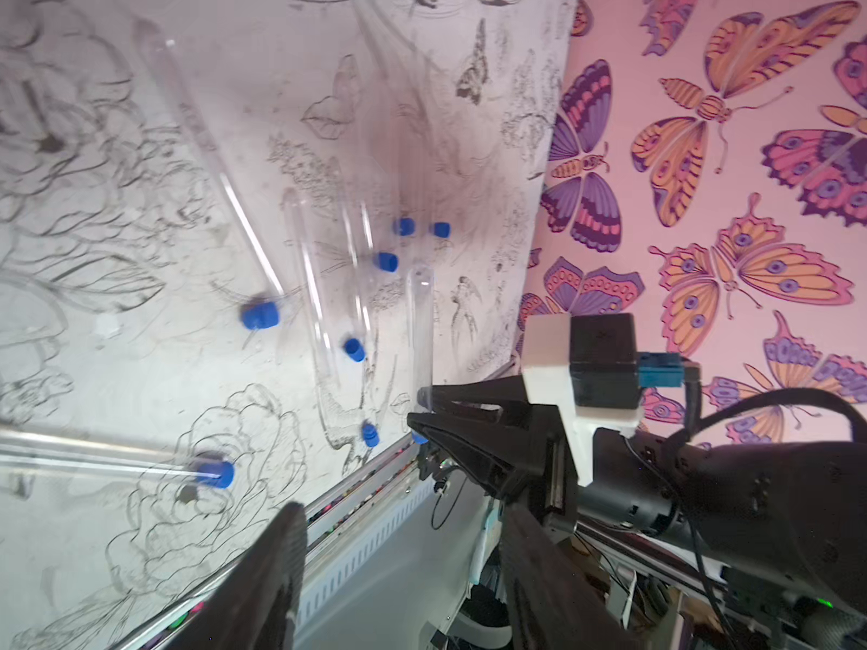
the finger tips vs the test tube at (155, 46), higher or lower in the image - lower
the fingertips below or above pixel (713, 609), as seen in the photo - above
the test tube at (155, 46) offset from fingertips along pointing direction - 6 inches
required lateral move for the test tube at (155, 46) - left
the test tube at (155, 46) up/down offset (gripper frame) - up: 5 inches
